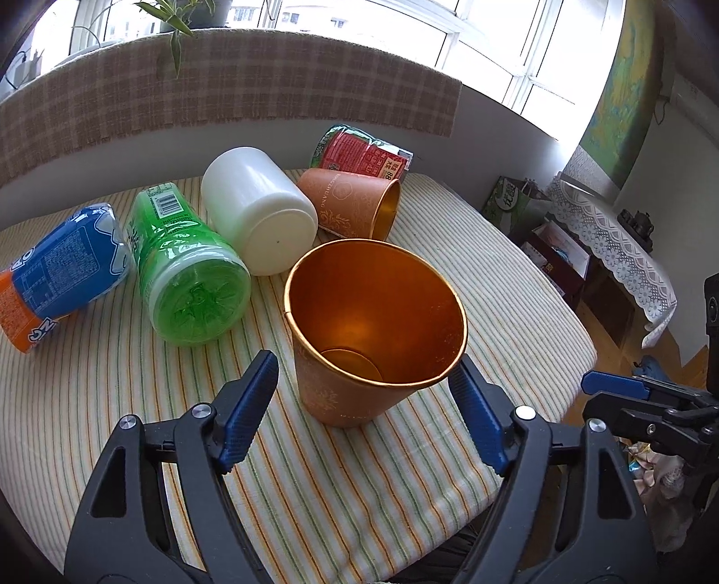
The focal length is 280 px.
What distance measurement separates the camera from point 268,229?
0.18 metres

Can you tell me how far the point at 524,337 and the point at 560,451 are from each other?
0.853 feet

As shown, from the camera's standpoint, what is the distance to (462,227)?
42.7 cm

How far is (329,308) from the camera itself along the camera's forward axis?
147 mm

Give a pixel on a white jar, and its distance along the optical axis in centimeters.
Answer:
[259, 209], 17.6 centimeters

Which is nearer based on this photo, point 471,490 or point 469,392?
point 469,392

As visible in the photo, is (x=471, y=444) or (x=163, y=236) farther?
(x=471, y=444)

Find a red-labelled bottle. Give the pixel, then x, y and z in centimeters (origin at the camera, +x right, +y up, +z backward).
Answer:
(364, 153), at (0.6, 15.5, -28.9)

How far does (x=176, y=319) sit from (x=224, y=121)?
0.947 ft

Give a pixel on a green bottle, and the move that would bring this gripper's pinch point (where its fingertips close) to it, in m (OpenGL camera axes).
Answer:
(184, 256), offset (-0.091, 0.052, 0.007)

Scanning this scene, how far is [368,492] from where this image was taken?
139 millimetres

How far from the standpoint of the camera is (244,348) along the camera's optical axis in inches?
7.35

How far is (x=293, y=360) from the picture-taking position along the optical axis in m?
0.19

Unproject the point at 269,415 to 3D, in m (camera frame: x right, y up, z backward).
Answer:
(-0.058, -0.082, -0.160)

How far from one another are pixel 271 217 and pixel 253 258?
0.03 m

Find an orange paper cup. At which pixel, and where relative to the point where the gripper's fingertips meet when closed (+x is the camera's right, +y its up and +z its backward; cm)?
(372, 333), offset (0.8, 1.0, -2.8)

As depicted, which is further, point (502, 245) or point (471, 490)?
point (502, 245)

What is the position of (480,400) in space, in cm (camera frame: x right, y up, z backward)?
(3.9, -3.6, -7.8)

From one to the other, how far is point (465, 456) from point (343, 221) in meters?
0.22

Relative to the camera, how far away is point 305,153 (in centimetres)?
38.3

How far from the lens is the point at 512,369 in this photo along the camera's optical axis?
0.787 ft
